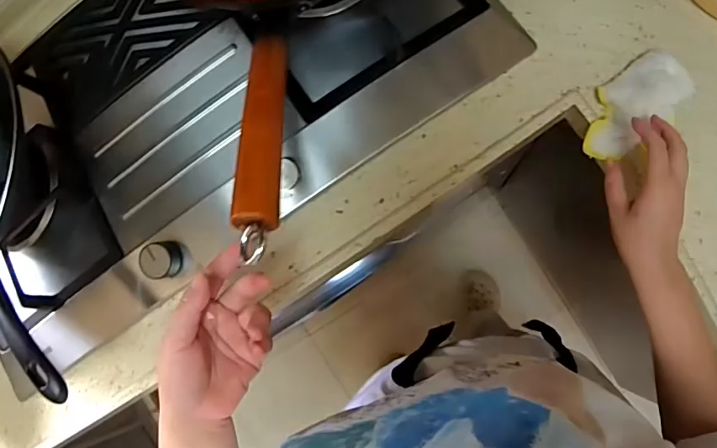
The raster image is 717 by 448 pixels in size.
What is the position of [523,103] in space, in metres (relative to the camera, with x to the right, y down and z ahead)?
(0.176, -0.127, 0.523)

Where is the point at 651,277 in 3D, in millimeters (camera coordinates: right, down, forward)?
(251, 47, 392)

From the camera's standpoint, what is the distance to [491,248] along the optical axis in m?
1.351

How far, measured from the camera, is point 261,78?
0.348 metres

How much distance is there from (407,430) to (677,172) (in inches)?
12.57

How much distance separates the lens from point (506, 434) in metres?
0.260

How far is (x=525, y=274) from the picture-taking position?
4.380 ft

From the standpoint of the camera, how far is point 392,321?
1271 mm

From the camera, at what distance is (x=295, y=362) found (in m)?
1.188

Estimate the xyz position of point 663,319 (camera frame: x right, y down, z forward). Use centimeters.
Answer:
(26.0, 8.2, 38.2)

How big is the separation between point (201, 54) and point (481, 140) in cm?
33.9

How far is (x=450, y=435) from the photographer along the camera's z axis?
0.917 ft

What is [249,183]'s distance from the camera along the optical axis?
319 millimetres

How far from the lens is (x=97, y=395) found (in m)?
0.540
